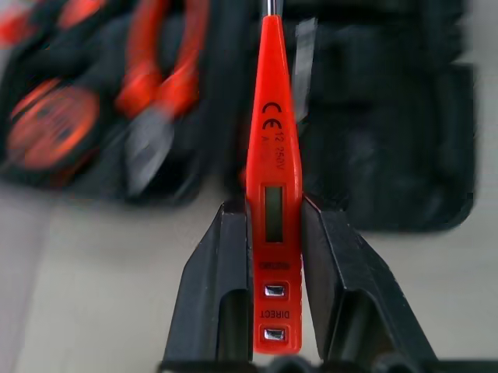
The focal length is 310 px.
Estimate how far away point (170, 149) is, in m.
0.18
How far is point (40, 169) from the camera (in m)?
0.18
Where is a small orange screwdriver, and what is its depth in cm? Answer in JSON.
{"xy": [273, 195], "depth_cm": 9.0}
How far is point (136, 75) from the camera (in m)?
0.19
